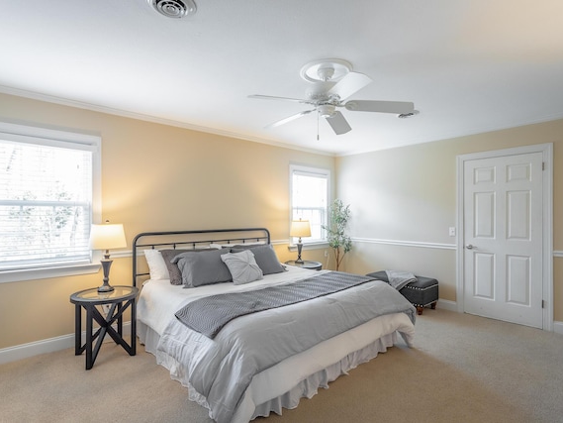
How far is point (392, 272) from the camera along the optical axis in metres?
4.98

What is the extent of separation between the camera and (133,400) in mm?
2457

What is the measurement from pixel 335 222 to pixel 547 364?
3.56 meters

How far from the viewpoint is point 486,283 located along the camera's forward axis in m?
4.43

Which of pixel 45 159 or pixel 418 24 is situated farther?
pixel 45 159

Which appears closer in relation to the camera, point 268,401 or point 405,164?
point 268,401

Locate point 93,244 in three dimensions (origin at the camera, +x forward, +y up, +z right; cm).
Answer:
(315, -32, -185)

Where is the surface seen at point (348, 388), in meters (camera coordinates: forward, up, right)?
(2.63, -1.45, 0.55)

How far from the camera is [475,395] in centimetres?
253

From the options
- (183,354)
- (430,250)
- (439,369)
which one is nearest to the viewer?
(183,354)

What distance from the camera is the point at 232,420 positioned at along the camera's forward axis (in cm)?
201

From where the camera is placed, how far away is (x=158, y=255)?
3.71 meters

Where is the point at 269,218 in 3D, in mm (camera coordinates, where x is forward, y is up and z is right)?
(5215, -112, -193)

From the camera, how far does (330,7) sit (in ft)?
6.09

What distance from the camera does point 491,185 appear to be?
4372 mm

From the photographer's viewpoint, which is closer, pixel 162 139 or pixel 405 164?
pixel 162 139

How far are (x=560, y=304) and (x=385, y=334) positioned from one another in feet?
7.86

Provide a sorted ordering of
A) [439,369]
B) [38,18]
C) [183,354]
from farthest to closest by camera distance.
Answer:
[439,369]
[183,354]
[38,18]

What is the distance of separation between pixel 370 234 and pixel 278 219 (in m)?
1.72

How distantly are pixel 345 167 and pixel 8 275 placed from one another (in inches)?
201

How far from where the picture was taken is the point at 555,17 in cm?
195

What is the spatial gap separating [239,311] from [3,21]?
2463 mm

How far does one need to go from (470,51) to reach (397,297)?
2312 millimetres
